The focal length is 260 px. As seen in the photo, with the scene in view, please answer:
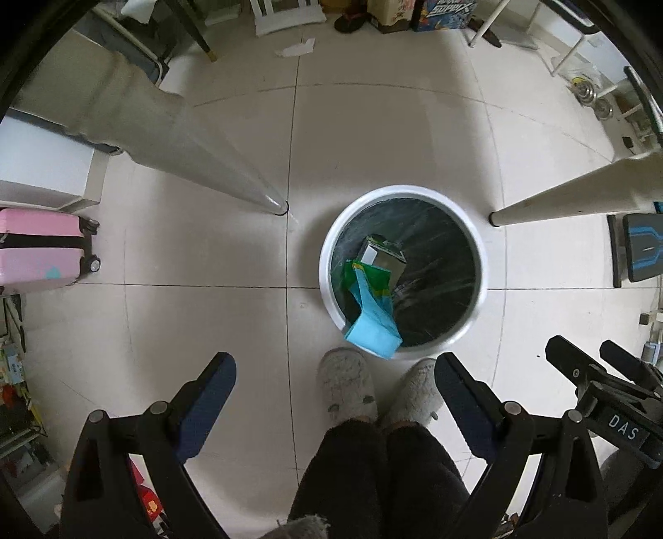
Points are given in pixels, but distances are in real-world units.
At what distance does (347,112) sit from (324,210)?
0.957 ft

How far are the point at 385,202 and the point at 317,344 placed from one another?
392mm

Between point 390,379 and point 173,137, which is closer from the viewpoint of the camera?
point 173,137

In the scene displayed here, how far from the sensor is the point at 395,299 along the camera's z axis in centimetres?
54.3

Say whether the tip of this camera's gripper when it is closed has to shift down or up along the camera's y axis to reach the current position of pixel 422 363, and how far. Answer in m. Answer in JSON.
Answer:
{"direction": "down", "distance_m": 0.171}

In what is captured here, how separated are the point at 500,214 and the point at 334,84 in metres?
0.585

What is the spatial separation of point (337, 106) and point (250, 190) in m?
0.426

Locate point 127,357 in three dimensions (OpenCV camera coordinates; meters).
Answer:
(-0.734, 0.270, 0.663)

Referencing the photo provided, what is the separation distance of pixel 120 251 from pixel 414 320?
0.919 m

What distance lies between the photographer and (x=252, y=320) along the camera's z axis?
0.633 m

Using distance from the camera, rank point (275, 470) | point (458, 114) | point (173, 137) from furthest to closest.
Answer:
point (275, 470)
point (458, 114)
point (173, 137)

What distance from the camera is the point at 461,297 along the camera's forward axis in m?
0.373

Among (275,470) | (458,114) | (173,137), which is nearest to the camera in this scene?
(173,137)

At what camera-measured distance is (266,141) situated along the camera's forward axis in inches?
23.79

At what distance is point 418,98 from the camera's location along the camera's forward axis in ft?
1.875

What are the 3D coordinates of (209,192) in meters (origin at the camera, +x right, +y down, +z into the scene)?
(-0.343, -0.249, 0.620)

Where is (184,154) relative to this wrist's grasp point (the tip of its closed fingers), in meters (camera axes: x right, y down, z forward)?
(-0.141, -0.156, 0.060)

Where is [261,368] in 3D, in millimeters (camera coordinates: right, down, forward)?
(-192, 232, 638)

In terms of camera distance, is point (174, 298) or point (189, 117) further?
point (174, 298)

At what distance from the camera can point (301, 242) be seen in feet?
2.026

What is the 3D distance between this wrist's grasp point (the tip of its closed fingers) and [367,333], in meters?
0.192

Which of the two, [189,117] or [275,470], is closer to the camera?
[189,117]

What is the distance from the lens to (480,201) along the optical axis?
59.1 cm

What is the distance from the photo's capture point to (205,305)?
25.07 inches

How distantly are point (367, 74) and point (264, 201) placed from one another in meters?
0.530

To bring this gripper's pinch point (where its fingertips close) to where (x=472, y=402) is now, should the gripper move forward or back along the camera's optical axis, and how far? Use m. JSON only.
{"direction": "back", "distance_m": 0.056}

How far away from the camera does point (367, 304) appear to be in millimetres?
348
